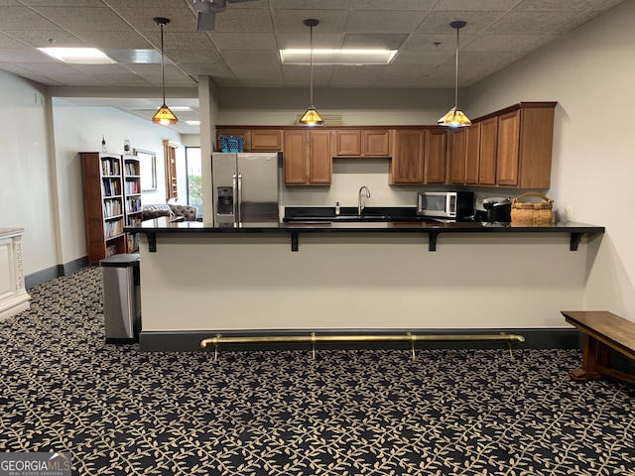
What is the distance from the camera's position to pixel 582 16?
3656 mm

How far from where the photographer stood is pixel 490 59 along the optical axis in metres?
5.02

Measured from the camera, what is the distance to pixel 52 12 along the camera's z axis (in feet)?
12.0

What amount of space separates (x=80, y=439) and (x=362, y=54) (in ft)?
14.5

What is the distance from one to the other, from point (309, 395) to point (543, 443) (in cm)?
138

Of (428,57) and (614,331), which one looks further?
(428,57)

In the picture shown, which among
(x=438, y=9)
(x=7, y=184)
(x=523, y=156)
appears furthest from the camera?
(x=7, y=184)

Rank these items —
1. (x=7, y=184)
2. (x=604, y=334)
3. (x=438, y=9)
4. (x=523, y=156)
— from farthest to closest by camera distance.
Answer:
(x=7, y=184) > (x=523, y=156) > (x=438, y=9) > (x=604, y=334)

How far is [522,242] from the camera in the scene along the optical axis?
3.78 meters

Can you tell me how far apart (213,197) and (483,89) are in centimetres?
386

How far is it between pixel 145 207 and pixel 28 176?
3.25 metres

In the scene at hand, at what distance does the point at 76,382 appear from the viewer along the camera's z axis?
3.18 metres

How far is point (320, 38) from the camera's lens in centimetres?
435

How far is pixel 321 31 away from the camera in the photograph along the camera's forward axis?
414 cm

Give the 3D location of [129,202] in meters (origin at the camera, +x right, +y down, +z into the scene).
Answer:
(-3.53, -0.66, 8.55)

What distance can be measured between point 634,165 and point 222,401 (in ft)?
10.9

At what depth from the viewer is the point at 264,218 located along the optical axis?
243 inches

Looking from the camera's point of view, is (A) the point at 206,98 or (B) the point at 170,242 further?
(A) the point at 206,98

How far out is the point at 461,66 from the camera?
5.36 metres

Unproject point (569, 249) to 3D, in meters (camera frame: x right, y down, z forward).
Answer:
(2.10, 0.10, 3.79)

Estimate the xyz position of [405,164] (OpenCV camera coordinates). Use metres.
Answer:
(1.27, -1.07, 6.56)

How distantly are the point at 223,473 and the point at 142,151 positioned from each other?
860 centimetres

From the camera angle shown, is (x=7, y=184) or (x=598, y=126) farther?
(x=7, y=184)
